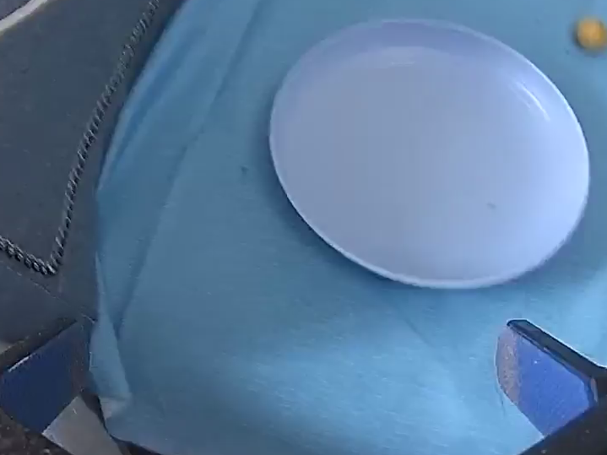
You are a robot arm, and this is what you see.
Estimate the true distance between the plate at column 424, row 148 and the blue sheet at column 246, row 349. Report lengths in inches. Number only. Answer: 6.5
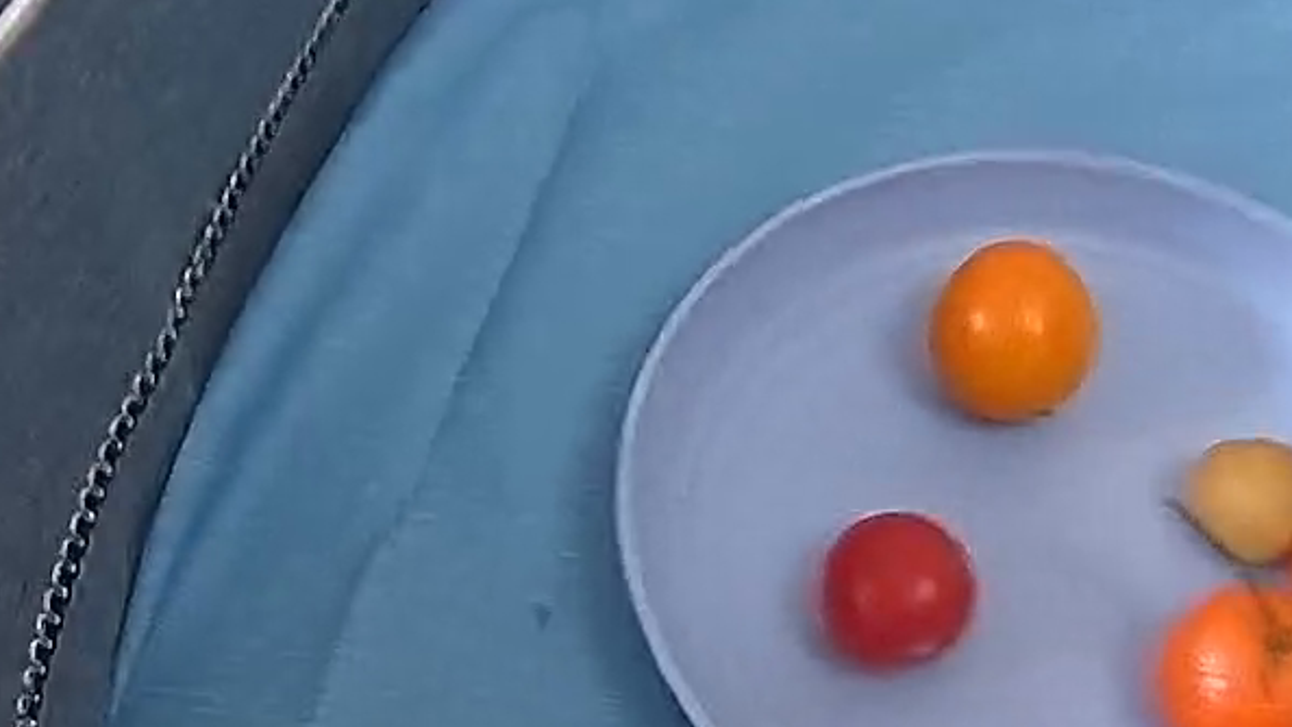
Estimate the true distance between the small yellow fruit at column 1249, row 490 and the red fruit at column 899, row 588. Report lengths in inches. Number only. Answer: 3.2
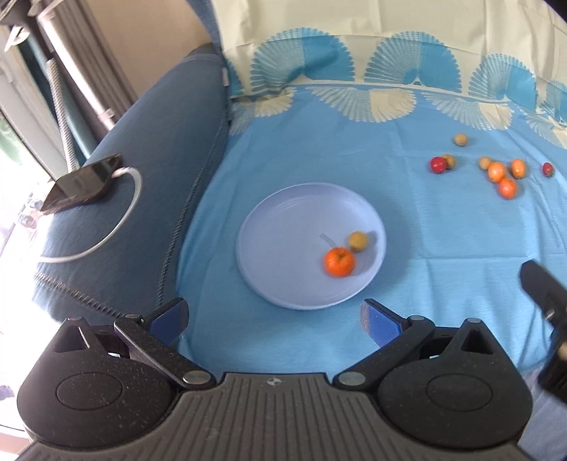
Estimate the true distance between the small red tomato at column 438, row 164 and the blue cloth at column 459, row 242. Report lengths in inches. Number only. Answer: 5.8
